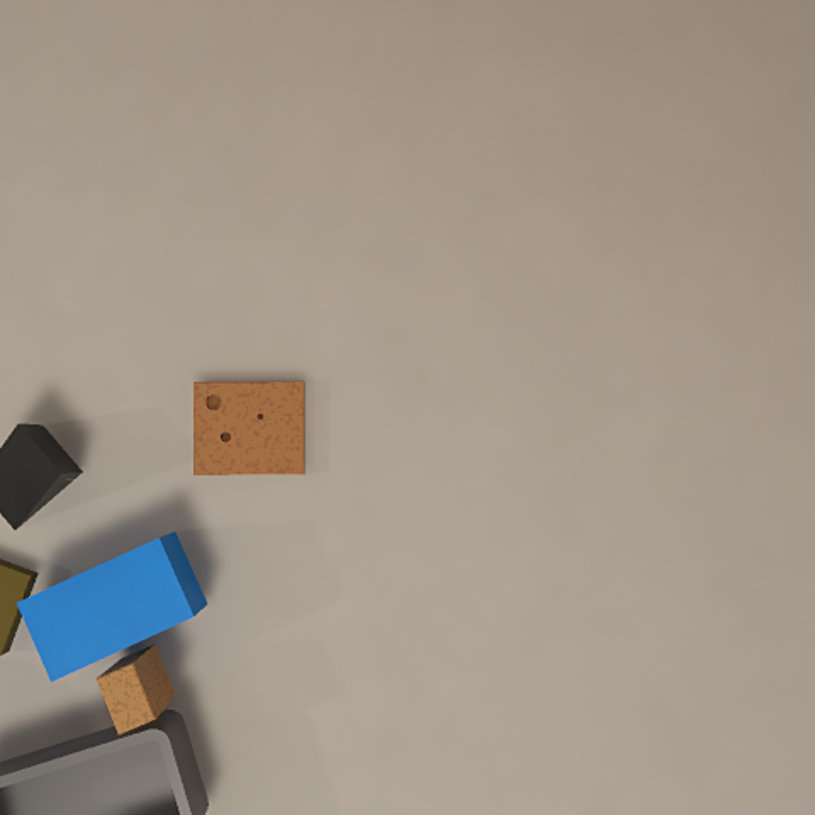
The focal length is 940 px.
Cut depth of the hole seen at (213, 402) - 0.2 inches
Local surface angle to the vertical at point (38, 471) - 54 deg
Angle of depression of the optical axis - 87 deg
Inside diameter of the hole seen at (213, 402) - 0.4 inches
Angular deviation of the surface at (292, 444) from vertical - 90 deg
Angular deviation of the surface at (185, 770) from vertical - 1 deg
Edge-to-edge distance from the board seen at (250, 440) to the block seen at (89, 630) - 1.5 inches
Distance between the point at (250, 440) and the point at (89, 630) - 5.9 inches
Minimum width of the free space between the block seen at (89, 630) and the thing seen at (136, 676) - 0.3 inches
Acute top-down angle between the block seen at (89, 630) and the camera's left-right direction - 25 deg
